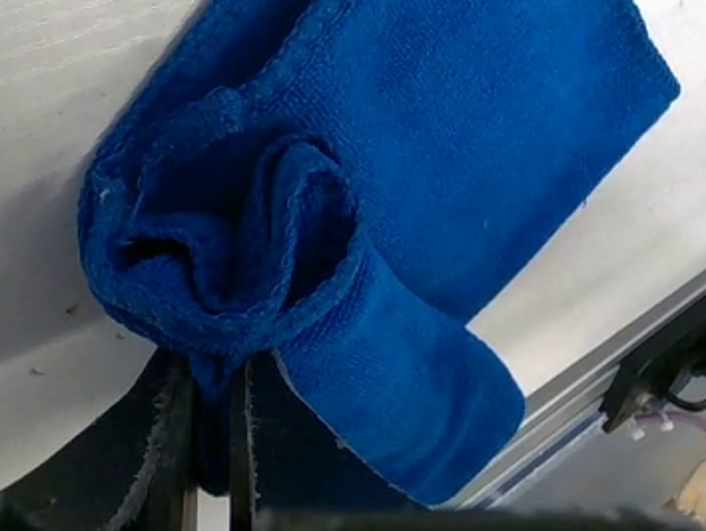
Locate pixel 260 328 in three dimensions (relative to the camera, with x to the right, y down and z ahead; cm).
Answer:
(-1.5, 1.0, 12.6)

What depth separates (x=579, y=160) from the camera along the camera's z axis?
228 millimetres

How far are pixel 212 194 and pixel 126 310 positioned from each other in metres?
0.026

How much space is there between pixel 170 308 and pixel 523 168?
0.121 metres

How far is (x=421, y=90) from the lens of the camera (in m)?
0.164

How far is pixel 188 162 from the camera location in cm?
12.8

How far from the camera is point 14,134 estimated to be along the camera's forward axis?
0.110 meters

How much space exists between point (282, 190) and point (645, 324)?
0.345 m

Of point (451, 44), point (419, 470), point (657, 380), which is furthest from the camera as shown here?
point (657, 380)

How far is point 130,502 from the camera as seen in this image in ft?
0.235

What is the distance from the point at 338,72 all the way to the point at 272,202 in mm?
27

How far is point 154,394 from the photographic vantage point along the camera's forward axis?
0.347 feet

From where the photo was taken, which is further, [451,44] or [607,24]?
[607,24]

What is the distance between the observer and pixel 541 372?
1.204ft

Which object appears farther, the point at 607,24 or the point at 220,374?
the point at 607,24

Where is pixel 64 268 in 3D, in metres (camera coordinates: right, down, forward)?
(-0.051, 0.001, 0.134)

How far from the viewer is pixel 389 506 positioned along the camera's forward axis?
3.09 inches

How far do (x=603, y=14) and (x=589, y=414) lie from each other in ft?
1.050

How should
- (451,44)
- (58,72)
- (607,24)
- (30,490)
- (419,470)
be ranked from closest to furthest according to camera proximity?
(30,490), (58,72), (451,44), (607,24), (419,470)

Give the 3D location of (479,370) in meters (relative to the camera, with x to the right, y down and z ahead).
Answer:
(0.036, 0.030, 0.231)

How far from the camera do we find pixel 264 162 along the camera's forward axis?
138mm

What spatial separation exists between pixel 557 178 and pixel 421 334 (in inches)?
2.48

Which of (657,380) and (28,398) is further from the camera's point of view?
(657,380)
